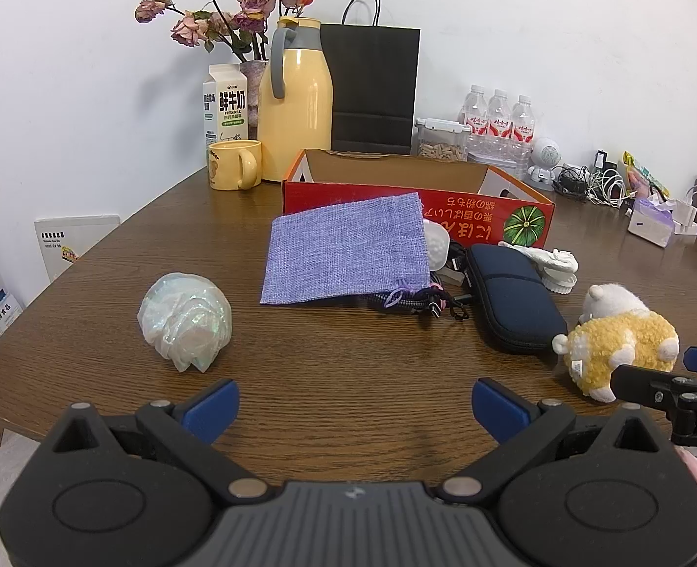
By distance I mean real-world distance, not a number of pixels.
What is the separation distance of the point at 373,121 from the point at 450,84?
0.801 feet

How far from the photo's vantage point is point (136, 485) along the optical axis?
53mm

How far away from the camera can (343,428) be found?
201mm

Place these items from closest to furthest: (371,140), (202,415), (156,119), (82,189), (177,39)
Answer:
1. (202,415)
2. (177,39)
3. (371,140)
4. (156,119)
5. (82,189)

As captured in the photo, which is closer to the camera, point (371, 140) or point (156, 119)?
point (371, 140)

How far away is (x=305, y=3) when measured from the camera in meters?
0.509

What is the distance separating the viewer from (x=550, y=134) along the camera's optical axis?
2.671 ft

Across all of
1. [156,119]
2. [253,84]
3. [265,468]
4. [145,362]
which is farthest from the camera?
[156,119]

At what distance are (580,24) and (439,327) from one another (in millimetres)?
981

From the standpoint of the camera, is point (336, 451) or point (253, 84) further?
point (253, 84)

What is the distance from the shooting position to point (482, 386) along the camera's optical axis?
0.432 feet

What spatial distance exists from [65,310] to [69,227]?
96.1cm

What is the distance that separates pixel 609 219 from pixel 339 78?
66.6 cm

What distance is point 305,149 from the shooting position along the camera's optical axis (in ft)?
1.892

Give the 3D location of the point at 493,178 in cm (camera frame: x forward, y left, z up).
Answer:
(57.3, -24.6, 18.0)

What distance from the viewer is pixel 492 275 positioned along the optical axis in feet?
1.014

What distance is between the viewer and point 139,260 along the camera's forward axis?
1.205 feet

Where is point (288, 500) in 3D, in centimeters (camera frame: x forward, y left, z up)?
(5.6, 1.1, -3.8)

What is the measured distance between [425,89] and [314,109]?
1.137 ft

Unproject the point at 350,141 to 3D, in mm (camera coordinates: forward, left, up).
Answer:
(748, -4, 306)

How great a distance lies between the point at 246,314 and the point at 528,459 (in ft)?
0.850

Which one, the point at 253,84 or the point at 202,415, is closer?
the point at 202,415

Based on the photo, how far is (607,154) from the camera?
2.635 ft
